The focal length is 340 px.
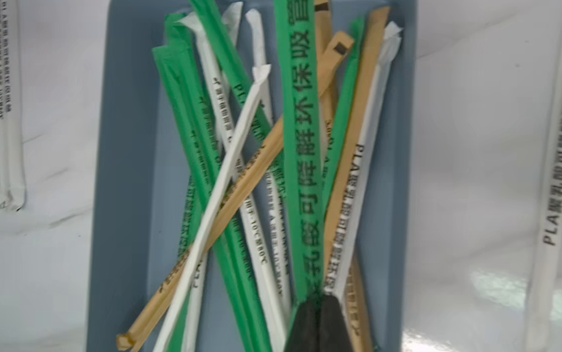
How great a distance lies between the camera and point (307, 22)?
0.234 feet

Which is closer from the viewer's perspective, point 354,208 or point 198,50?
point 354,208

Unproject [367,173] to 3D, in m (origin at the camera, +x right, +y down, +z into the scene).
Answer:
(0.049, -0.002, 0.184)

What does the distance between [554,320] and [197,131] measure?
0.217 meters

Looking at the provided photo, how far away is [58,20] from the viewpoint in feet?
0.938

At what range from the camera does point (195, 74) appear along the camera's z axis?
0.211 meters

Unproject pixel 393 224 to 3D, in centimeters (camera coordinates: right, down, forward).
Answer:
(6.5, 2.5, 19.0)

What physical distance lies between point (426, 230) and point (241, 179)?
108 millimetres

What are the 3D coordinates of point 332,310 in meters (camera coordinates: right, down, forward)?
(0.014, 0.033, 0.093)

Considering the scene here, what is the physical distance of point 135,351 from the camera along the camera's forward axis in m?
0.245

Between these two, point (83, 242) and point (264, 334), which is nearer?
point (264, 334)

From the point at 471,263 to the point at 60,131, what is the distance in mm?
309

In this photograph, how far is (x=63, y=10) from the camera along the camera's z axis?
0.932 feet

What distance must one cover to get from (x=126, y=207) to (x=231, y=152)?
0.090m

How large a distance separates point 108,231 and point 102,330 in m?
0.058

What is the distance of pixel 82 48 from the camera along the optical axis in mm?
277

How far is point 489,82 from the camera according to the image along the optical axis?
0.556ft

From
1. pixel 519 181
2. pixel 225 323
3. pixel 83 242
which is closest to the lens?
pixel 519 181

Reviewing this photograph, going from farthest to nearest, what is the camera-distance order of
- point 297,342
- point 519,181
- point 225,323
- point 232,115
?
point 225,323 → point 232,115 → point 519,181 → point 297,342

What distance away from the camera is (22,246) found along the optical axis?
306 mm

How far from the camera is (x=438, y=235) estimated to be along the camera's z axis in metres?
0.184

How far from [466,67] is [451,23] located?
2.5 cm

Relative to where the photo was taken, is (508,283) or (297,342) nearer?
(297,342)
